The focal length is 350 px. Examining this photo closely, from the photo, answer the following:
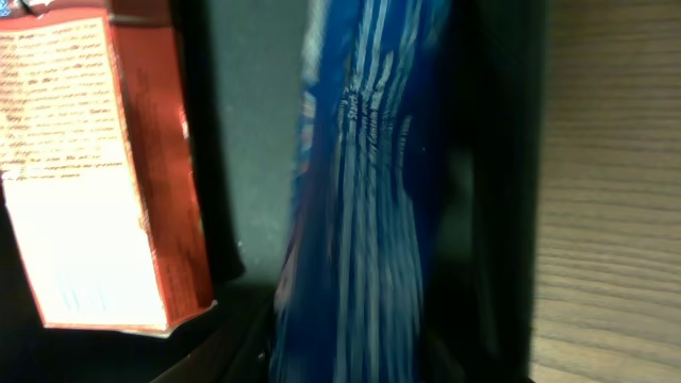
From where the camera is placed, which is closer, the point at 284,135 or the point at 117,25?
the point at 117,25

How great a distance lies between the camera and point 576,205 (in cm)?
13.6

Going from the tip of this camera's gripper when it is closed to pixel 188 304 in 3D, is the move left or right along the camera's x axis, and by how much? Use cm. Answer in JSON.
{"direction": "left", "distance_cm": 6.3}

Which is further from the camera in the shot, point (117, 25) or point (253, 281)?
point (253, 281)

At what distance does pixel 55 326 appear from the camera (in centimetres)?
14.5

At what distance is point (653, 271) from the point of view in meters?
0.134

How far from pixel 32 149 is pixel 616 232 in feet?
0.741

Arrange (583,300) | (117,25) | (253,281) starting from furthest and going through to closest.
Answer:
(253,281) → (583,300) → (117,25)

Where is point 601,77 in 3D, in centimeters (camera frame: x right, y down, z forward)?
(9.8, -4.2, 12.6)

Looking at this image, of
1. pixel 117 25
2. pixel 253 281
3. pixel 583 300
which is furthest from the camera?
pixel 253 281

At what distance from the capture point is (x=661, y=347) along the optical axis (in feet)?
0.455

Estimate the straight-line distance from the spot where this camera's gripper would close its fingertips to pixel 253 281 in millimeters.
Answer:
89

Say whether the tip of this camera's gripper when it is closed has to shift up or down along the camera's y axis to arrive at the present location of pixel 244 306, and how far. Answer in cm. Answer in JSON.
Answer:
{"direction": "down", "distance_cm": 2.5}

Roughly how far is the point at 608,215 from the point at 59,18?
216 millimetres

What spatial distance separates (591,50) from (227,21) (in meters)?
0.146

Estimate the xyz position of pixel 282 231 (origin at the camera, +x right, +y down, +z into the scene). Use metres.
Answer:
(-0.026, 0.020, 0.165)

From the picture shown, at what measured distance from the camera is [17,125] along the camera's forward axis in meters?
0.127

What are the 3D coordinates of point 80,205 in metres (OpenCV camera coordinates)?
(-0.097, 0.006, 0.129)

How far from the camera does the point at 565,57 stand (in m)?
0.128

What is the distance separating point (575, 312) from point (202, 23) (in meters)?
0.204

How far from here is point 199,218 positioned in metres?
0.153

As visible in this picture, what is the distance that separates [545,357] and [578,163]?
0.086 m

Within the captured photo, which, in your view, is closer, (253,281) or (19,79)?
(19,79)

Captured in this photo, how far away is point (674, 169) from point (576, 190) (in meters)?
0.032

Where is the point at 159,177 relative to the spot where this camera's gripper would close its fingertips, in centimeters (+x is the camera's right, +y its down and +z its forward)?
(-7.0, -4.0, 4.0)

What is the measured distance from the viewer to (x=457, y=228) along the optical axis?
0.144 m

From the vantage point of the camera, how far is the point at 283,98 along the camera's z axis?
0.500 feet
